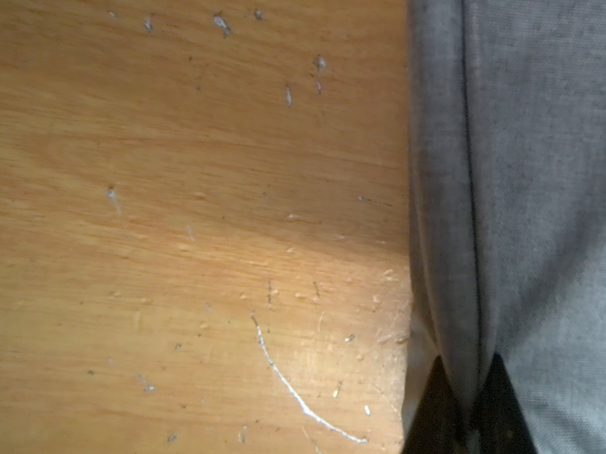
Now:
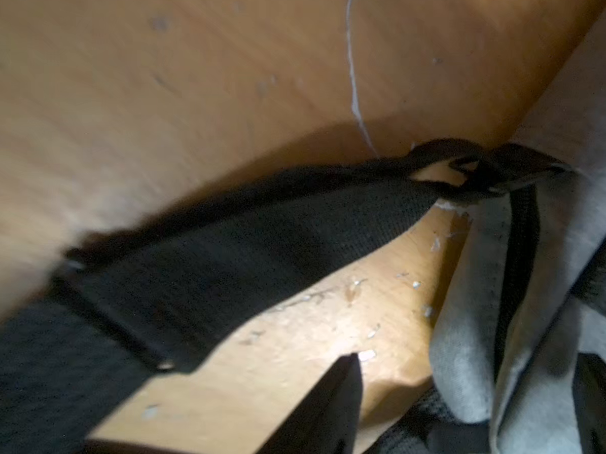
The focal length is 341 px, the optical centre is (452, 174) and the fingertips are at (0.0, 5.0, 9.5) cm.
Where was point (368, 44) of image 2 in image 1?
[292, 363]
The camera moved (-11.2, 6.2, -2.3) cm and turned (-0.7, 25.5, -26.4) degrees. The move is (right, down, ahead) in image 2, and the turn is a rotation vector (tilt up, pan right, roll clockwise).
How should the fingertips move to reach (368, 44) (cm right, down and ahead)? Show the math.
Match in image 1: (292, 363)
Lens distortion: small
Corrected for the turn = (292, 363) rotated by (0.7, -25.5, 26.4) degrees = (-80, 270)
Shift in x = -80 − 368 = -448 px
Pixels from centre = -80 − 452 = -532 px
Depth = (focal length × move right − pixels from centre × move ahead) / shift = (341 × (-11.2) − (-532) × (-2.3)) / (-448) = (-3819.2 − 1223.6) / (-448) = -5042.8 / (-448) = 11.3 cm
Right of the camera ≈ -2.8 cm
Down from the camera ≈ -4.0 cm
Offset = (right, down, depth) − fingertips = (-2.8, -4.0, 11.3) − (0.0, 5.0, 9.5) = (-2.8, -9.0, 1.8) cm
Between the fingers? no
